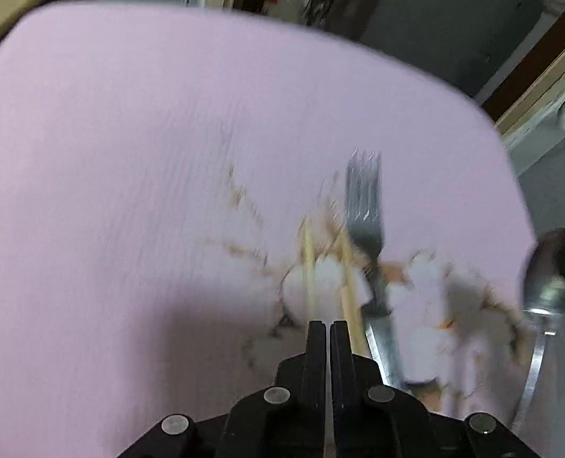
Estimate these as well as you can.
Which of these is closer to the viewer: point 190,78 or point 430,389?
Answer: point 430,389
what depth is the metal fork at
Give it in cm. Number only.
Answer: 19.9
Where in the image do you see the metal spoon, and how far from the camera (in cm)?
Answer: 545,287, 10.0 cm
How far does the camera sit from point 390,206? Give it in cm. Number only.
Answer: 20.8
